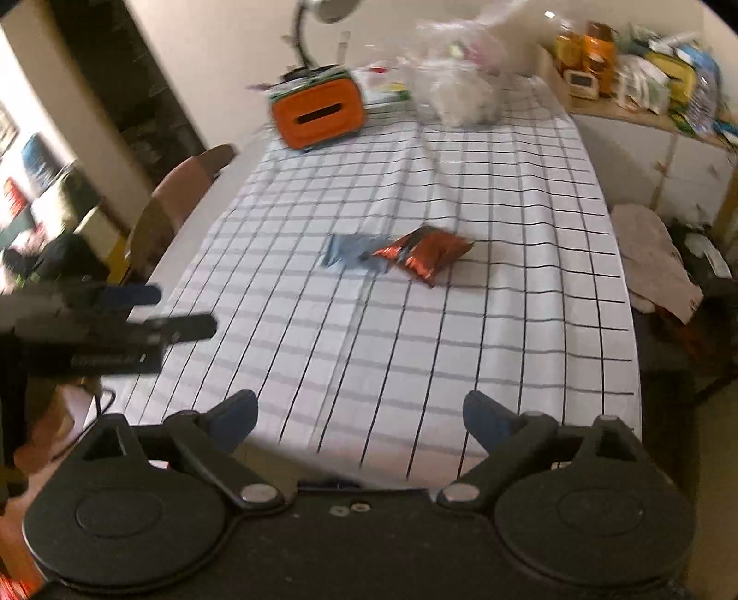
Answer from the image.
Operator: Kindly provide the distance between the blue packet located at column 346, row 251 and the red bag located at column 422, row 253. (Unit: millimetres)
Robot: 113 mm.
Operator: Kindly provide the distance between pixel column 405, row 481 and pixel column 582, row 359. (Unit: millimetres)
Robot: 219 mm.
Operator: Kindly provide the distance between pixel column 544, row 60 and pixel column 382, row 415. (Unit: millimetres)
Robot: 898 mm.
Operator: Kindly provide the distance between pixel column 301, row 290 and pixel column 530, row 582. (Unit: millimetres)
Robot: 438 mm.
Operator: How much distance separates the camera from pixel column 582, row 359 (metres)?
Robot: 0.303 m.
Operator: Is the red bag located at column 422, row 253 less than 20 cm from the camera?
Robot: No.
